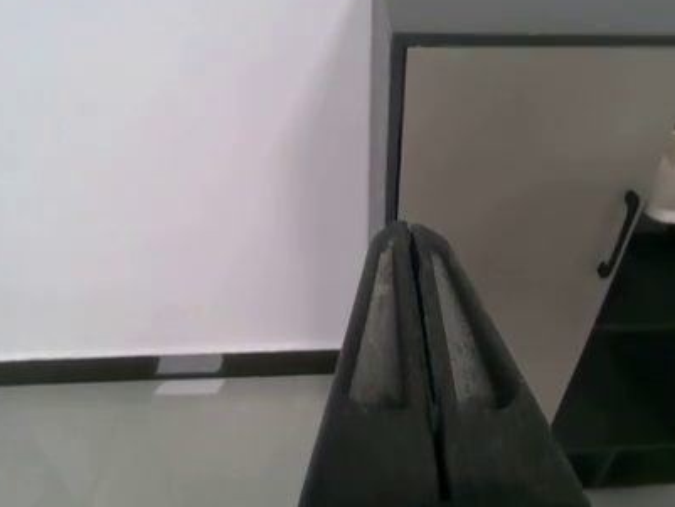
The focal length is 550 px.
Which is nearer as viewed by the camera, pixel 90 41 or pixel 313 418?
pixel 90 41

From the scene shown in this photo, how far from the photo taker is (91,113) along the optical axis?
0.58 metres

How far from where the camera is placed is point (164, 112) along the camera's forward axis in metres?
0.58

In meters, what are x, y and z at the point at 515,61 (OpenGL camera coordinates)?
(0.107, 0.114, -0.326)

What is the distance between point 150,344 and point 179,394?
0.09 metres

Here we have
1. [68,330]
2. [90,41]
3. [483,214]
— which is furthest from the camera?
[68,330]

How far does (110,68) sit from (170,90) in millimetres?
58

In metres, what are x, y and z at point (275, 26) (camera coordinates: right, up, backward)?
(-0.058, 0.214, -0.528)

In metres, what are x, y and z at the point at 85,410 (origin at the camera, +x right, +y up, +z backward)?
(-0.367, -0.228, -0.818)

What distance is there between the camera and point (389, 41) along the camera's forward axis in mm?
320

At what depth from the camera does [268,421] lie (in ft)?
2.62

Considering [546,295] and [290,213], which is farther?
[290,213]

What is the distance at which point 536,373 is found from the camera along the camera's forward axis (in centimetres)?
54.4

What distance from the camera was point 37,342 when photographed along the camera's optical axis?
0.81 m

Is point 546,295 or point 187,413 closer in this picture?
point 546,295

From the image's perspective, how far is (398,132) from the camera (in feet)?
1.17

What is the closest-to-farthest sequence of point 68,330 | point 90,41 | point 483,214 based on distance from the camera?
1. point 483,214
2. point 90,41
3. point 68,330

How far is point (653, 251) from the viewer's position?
0.67m

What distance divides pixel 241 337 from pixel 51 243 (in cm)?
27.6

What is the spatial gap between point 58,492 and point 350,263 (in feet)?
1.59

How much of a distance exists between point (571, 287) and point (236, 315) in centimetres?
46.7

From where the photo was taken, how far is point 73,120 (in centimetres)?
58.6

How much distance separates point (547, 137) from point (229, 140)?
35.3 cm
